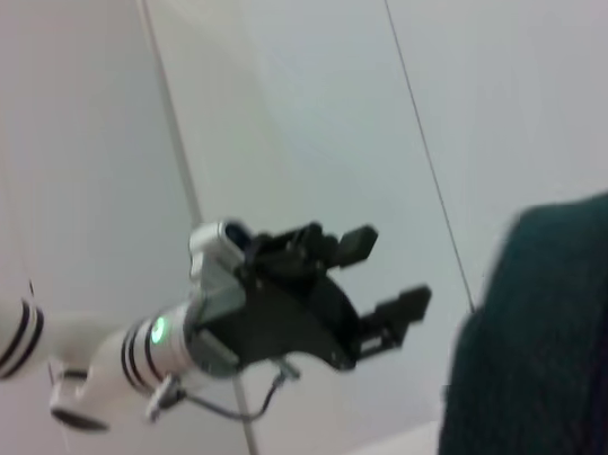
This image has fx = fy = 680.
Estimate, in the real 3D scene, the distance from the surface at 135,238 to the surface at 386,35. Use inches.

Estimated: 33 in.

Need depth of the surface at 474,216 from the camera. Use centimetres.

76 cm or so.

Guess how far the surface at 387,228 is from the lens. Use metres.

About 0.91 m.

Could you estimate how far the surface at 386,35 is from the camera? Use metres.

About 0.84 m.

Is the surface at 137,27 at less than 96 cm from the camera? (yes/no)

No

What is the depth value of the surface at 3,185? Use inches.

56 in from the camera.

